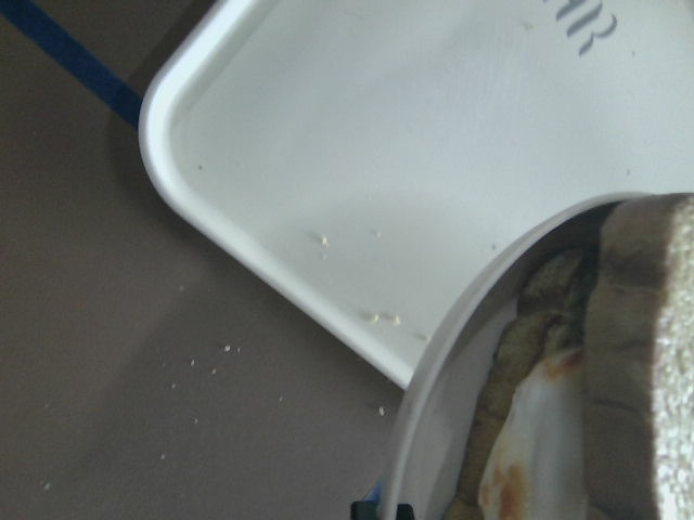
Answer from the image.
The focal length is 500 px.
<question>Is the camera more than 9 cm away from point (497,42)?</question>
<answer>yes</answer>
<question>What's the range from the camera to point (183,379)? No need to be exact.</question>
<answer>roughly 18 cm</answer>
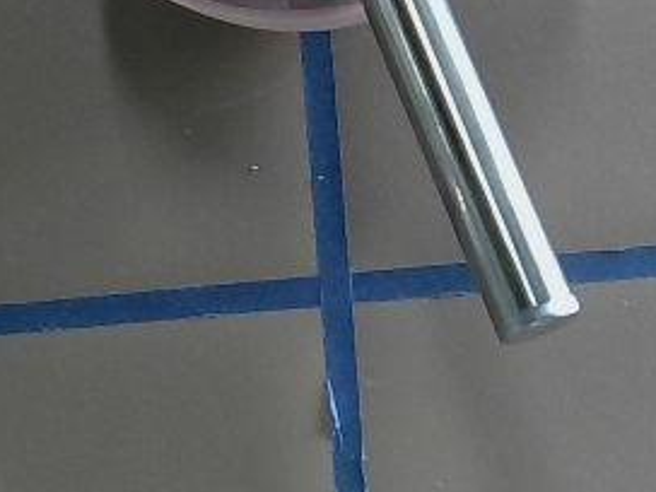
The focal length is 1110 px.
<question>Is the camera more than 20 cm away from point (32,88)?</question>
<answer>yes</answer>
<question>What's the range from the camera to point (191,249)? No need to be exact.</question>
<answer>roughly 36 cm</answer>
